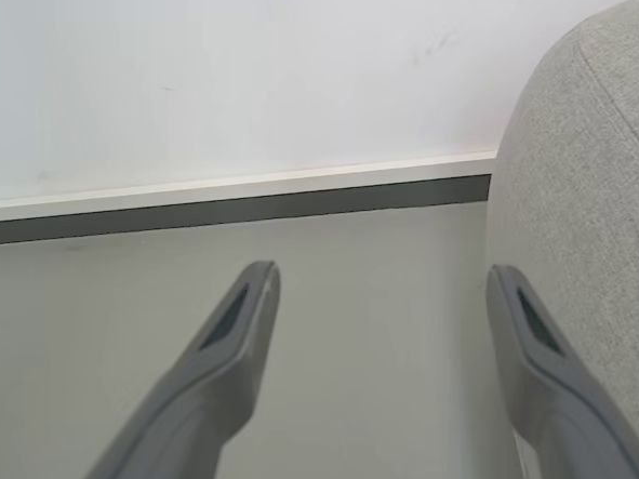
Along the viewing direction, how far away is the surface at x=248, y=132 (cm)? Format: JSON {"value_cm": 63.7}
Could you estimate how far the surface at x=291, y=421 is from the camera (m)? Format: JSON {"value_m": 0.497}
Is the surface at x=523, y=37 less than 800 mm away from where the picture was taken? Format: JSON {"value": true}
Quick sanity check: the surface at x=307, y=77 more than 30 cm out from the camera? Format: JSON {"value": true}
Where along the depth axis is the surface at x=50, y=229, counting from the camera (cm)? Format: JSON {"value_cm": 76.6}
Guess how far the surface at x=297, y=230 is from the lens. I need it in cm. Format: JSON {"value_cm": 69.7}
